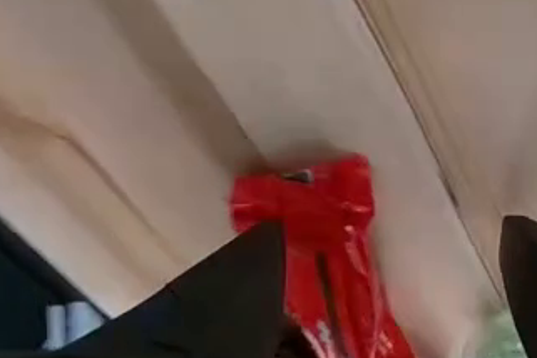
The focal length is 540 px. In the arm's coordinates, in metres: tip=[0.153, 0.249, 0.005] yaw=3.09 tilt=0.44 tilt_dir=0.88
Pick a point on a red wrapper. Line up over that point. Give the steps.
Red wrapper: pixel (333, 261)
Going straight down, the gripper lands at: (414, 203)
Gap right in the picture ≈ -0.015 m
Gap up in the picture ≈ -0.010 m
Picture right, in the arm's axes = (cos(yaw), sin(yaw)) = (cos(3.09), sin(3.09)) = (-0.999, 0.052)
Picture up, in the arm's axes = (-sin(yaw), cos(yaw)) = (-0.052, -0.999)
Move = gap right × picture right + gap up × picture up = -0.015 × (-0.999, 0.052) + (-0.010) × (-0.052, -0.999) = (0.016, 0.009) m
Target = tip + move = (0.153, 0.249) + (0.016, 0.009) = (0.169, 0.258) m
Length of the move = √(0.016² + 0.009²) = 0.018 m
Already lined up (within 0.02 m)? 0.018 < 0.02, so yes
